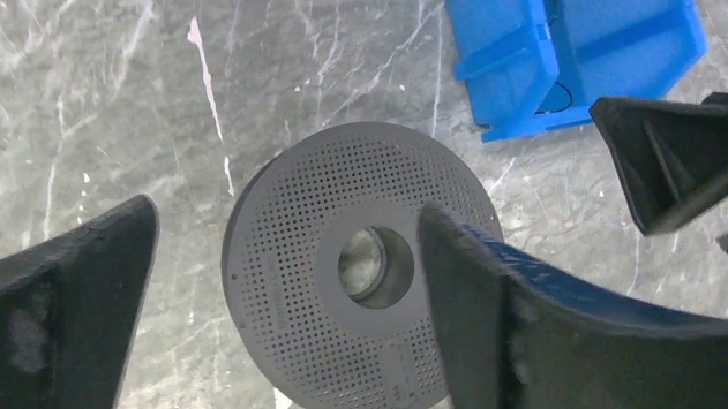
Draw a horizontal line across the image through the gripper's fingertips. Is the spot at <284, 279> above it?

no

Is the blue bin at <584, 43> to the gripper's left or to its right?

right

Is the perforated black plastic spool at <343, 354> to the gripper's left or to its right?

right

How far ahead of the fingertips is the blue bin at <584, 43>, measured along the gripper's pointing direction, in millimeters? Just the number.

294

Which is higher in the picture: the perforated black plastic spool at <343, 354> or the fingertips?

the fingertips

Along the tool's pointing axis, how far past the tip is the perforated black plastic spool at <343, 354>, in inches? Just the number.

0.7

